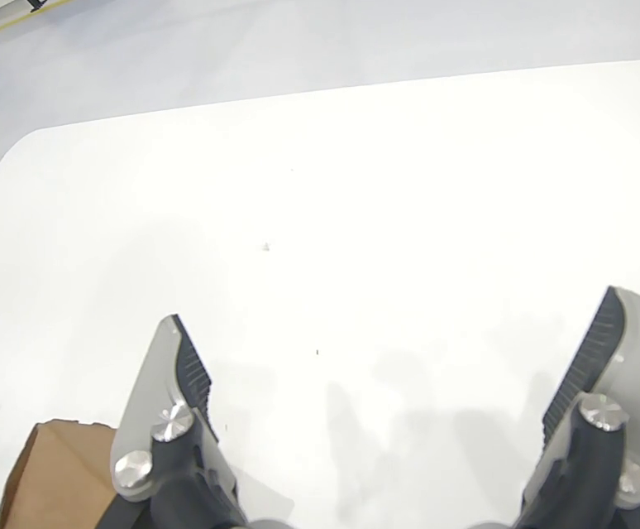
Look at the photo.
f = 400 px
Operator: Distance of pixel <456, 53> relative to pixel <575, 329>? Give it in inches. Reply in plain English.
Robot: Going straight from pixel <575, 329> to pixel <456, 53> covers 58.6 inches.
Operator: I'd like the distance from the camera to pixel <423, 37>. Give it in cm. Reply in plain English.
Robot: From the viewpoint of this photo, pixel <423, 37> is 153.6 centimeters away.
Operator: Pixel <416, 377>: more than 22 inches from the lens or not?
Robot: No
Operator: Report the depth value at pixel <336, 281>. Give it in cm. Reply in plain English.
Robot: Along the camera's viewing axis, pixel <336, 281> is 29.2 centimeters out.
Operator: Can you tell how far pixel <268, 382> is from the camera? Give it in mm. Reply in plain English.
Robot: Along the camera's viewing axis, pixel <268, 382> is 273 millimeters out.
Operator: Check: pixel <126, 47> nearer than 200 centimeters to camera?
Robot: No
